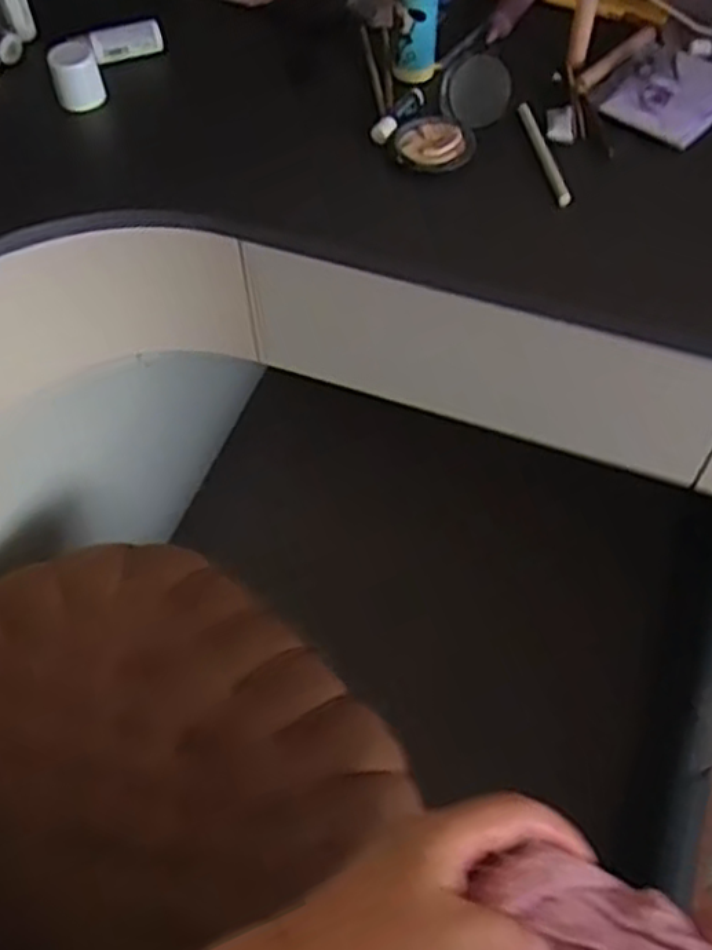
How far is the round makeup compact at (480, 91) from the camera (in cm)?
77.7
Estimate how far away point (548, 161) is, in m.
0.765
